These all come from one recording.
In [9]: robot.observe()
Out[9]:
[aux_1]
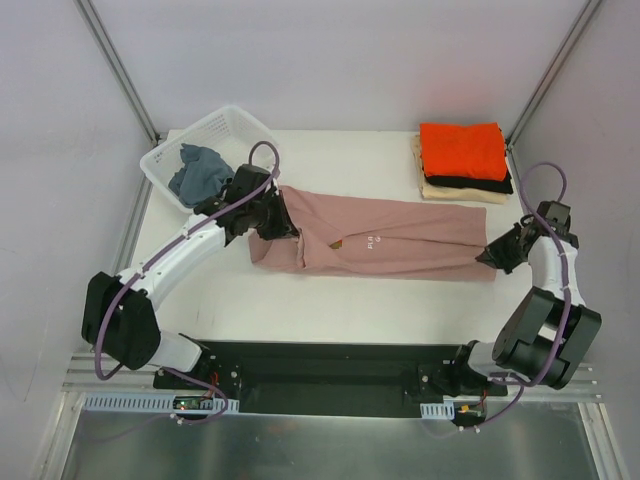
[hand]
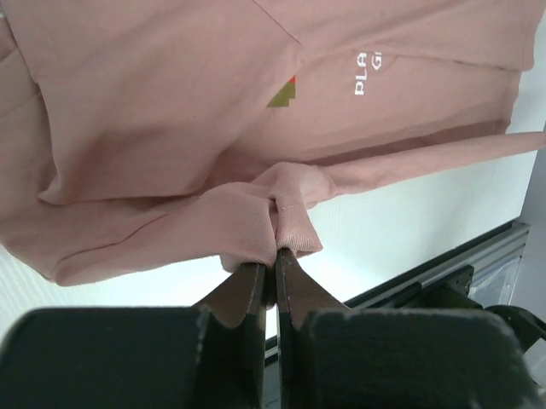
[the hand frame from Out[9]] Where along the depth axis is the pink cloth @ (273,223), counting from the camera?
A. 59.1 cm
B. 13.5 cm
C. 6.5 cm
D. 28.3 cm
B
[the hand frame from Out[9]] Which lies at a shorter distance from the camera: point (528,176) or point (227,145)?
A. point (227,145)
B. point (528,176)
A
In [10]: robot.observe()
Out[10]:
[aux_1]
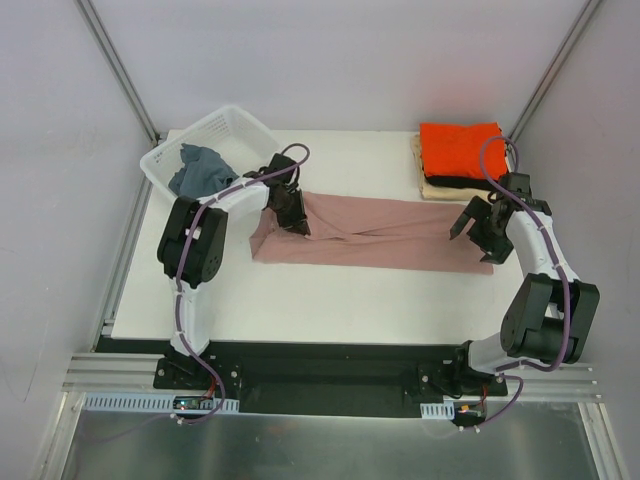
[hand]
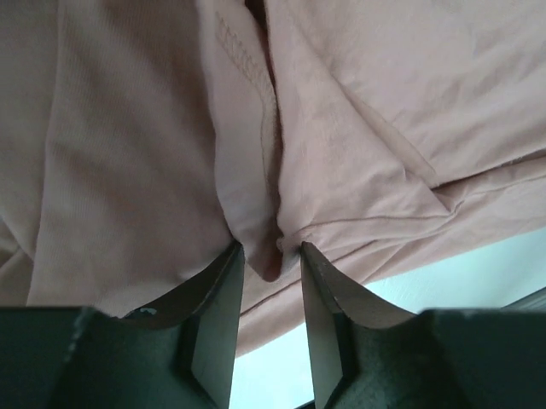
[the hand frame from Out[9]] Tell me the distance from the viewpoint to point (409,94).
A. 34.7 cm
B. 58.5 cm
A
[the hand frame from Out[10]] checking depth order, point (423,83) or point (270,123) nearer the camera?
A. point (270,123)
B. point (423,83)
A
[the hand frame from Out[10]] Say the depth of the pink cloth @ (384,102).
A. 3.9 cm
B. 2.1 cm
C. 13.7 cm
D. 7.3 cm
C
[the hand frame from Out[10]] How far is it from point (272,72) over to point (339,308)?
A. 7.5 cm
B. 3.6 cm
A
